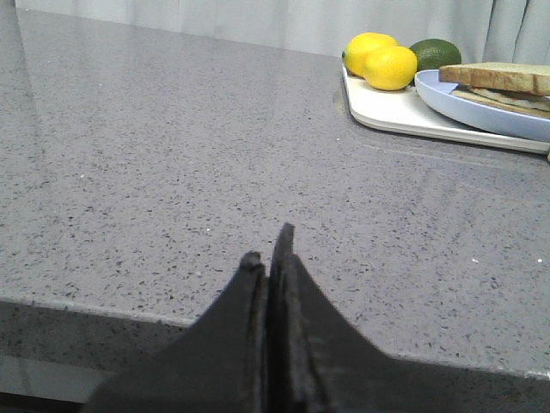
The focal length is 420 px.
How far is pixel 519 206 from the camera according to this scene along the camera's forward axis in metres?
0.325

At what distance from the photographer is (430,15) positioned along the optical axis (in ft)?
2.321

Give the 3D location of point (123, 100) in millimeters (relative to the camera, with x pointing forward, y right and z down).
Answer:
(417, -150, -86)

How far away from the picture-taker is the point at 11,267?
202mm

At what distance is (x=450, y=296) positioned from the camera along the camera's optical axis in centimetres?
22.3

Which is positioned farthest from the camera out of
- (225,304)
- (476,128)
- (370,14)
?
(370,14)

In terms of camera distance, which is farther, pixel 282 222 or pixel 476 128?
pixel 476 128

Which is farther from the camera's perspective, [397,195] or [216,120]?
[216,120]

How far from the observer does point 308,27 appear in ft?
2.395

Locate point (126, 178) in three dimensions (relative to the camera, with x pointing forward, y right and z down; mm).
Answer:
(287, -101, -6)

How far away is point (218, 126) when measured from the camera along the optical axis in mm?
390

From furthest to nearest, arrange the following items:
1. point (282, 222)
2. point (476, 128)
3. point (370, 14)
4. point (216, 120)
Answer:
1. point (370, 14)
2. point (476, 128)
3. point (216, 120)
4. point (282, 222)

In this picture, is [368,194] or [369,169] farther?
[369,169]

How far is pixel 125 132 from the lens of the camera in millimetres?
353

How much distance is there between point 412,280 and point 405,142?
0.702 ft

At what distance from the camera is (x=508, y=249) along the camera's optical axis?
10.62 inches

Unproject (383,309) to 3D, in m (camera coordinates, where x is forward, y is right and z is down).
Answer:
(0.208, 0.053, 0.060)

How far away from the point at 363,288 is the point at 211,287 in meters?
0.078

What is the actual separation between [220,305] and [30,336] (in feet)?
0.478

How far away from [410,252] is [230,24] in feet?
1.971

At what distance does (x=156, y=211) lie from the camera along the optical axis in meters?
0.257

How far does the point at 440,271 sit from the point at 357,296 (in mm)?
59

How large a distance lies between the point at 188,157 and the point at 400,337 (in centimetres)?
20.5
